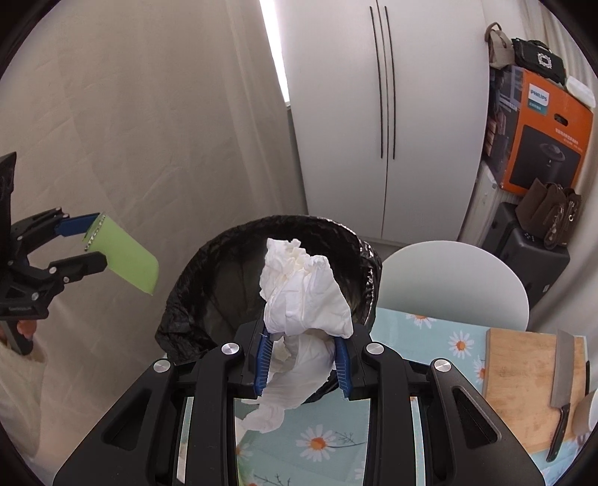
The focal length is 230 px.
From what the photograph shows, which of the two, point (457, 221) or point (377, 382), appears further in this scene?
point (457, 221)

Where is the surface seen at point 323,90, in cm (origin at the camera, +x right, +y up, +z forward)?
(12.3, 76.5, 92.0)

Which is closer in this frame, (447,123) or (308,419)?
(308,419)

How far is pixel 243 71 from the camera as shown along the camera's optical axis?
676 mm

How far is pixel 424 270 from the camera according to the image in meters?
0.413

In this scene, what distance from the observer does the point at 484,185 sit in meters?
0.810

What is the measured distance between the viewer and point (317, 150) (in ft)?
3.880

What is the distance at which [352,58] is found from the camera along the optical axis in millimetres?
748

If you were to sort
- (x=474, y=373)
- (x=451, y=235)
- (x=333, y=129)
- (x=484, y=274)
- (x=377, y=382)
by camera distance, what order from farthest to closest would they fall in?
(x=451, y=235)
(x=333, y=129)
(x=484, y=274)
(x=474, y=373)
(x=377, y=382)

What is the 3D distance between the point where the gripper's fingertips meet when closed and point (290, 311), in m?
0.050

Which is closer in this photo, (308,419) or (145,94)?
(308,419)

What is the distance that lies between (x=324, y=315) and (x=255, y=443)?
1.105 feet

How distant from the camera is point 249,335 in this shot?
3.53 inches

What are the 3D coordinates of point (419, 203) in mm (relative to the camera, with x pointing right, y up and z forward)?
(677, 256, 1147)

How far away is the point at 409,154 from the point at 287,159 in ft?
2.096

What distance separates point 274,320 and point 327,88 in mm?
1153

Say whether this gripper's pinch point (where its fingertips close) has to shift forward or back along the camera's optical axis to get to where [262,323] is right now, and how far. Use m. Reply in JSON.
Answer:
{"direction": "back", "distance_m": 0.033}

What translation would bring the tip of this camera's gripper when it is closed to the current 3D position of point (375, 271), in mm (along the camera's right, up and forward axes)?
(82, 12, 110)

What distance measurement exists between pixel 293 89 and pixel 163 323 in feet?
3.842

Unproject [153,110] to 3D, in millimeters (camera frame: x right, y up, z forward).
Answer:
(-382, 363, 434)

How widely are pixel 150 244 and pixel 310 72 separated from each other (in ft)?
3.315

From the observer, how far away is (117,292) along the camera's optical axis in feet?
1.472

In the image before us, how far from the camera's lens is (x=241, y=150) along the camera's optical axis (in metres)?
0.806

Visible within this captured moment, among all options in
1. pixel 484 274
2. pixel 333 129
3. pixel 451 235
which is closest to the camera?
pixel 484 274

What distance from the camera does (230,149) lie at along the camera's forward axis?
0.752 meters

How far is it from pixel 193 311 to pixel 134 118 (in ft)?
1.646

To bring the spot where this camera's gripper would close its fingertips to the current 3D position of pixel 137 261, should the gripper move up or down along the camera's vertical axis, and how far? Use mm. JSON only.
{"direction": "up", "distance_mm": 26}
